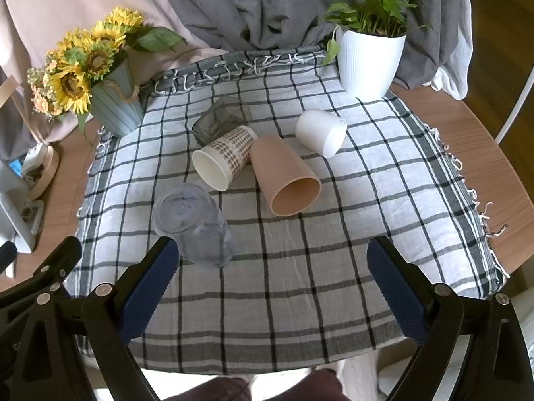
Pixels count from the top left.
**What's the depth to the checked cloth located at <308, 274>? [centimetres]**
29.2 centimetres

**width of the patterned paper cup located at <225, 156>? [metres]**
0.059 metres

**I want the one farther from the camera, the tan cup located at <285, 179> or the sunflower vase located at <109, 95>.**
The sunflower vase

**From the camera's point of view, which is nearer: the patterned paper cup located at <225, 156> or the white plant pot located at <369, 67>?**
The patterned paper cup

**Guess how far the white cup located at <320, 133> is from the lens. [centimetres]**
36.1 centimetres

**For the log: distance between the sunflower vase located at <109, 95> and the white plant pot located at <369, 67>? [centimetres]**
51.9 centimetres

